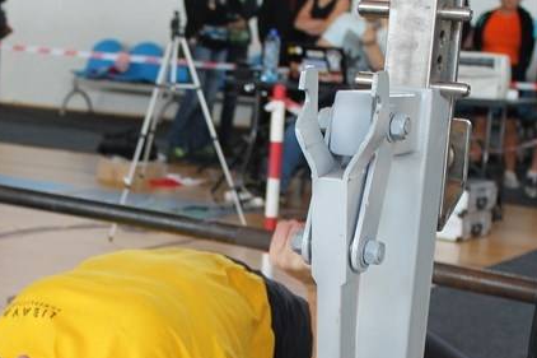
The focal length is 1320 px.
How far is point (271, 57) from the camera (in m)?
7.324
